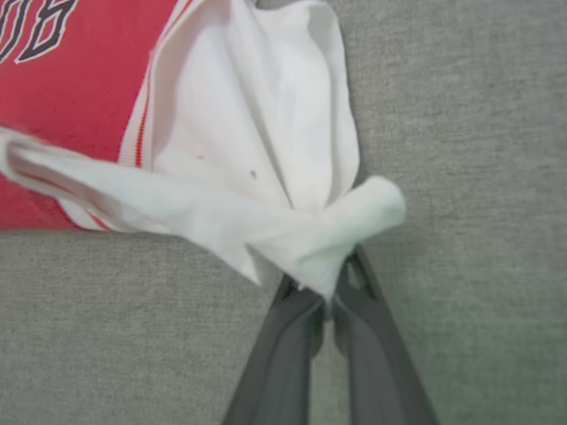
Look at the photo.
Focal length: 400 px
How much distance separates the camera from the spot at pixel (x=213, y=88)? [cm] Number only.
13.0

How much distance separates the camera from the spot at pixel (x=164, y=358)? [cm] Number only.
12.6

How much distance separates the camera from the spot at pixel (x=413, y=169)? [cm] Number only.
11.2

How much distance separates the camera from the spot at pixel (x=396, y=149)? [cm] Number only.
11.6

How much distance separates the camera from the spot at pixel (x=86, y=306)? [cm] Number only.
14.1

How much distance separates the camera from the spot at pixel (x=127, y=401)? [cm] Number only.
12.7

